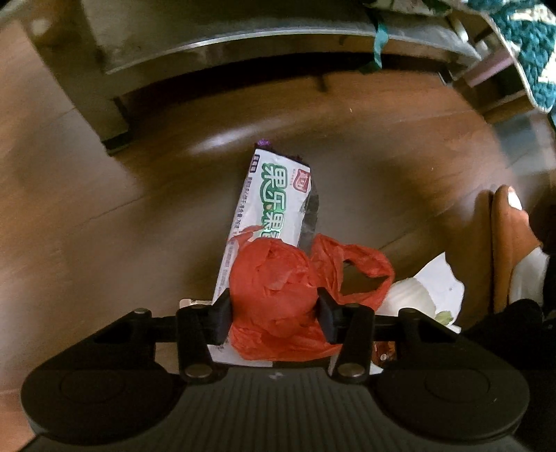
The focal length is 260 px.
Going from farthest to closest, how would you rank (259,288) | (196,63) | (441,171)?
(441,171)
(196,63)
(259,288)

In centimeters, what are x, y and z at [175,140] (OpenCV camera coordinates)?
(-10.5, -9.6, 25.0)

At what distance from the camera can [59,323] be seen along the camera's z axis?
0.651 ft

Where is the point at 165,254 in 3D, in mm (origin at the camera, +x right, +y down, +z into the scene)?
(-107, 23, 239)

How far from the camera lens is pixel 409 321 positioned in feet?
0.27

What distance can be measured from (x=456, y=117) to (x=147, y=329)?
55.2 cm

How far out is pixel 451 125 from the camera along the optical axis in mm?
365

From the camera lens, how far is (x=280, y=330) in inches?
4.97

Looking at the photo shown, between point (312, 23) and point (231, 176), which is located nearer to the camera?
point (312, 23)

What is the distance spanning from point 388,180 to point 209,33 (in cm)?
26.7

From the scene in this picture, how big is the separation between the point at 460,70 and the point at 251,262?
52.8cm

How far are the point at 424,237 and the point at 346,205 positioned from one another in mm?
132

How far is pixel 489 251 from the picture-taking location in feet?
1.19

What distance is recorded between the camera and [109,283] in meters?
0.22

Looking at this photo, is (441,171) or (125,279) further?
(441,171)

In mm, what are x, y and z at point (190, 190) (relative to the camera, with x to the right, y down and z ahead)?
(-84, -40, 250)

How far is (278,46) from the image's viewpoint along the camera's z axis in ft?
0.58

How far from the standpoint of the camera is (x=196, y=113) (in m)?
0.26

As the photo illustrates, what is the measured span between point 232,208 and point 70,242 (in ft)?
0.60

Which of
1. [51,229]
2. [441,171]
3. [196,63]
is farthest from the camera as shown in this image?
[441,171]

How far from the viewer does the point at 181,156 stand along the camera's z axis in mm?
251

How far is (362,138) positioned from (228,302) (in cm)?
27.4

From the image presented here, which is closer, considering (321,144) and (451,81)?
(321,144)
